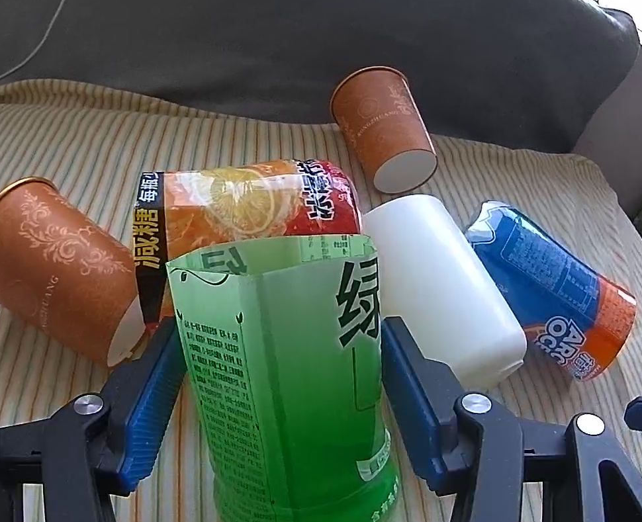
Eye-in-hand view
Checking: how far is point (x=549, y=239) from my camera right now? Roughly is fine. 215 millimetres, roughly.
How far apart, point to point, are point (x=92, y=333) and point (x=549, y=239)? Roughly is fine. Looks like 242 millimetres.
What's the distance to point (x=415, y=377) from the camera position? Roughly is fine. It's about 93 millimetres away.
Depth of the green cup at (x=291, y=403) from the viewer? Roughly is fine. Depth: 92 millimetres.
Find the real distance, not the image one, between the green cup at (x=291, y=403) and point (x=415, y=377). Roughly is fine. That's roughly 30 millimetres.
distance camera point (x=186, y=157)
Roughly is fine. Somewhere near 283 millimetres.
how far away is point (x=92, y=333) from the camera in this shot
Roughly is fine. The camera is 146 millimetres from point (x=92, y=333).
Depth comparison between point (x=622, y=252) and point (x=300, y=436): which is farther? Point (x=622, y=252) sits farther back.
